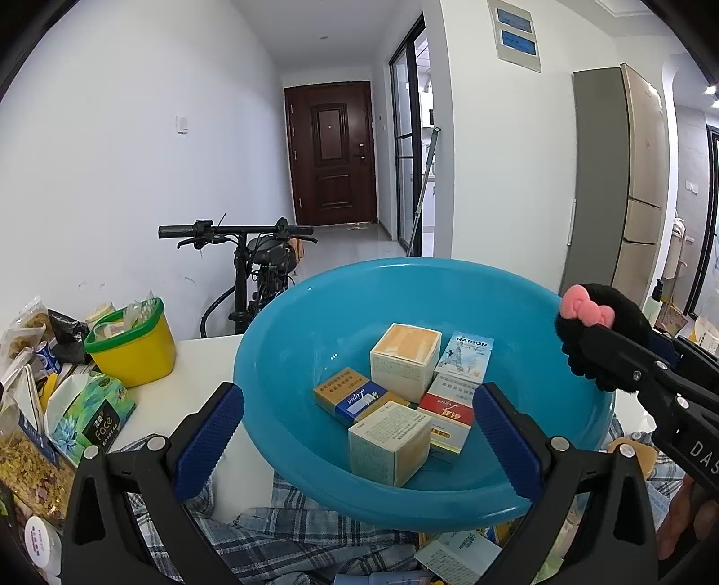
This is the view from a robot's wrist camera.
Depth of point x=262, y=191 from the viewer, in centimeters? 216.5
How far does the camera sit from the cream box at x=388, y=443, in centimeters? 17.2
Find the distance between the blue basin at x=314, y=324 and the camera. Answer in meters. 0.311
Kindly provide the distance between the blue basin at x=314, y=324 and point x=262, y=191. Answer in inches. 88.7
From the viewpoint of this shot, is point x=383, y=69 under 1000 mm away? no
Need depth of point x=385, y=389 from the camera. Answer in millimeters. 269
